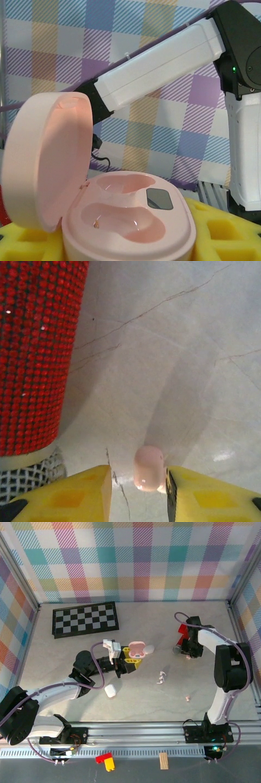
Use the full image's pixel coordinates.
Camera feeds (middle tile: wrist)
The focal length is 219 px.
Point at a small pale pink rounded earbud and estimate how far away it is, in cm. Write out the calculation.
Pixel: (149, 469)
Edges: (148, 491), (150, 445)
Apparent size = sqrt((150 - 148)**2 + (491 - 445)**2) = 46 px
Actual size ~ 2.1 cm
Depth = focal length * actual size / apparent size = 219 * 2.1 / 46 = 10.0 cm
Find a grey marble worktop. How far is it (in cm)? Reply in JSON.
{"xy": [226, 344], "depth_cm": 9.4}
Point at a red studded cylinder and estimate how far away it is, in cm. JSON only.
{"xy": [16, 356], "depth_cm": 6.5}
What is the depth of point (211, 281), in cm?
8.8
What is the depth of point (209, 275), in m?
0.087
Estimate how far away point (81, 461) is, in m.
0.113
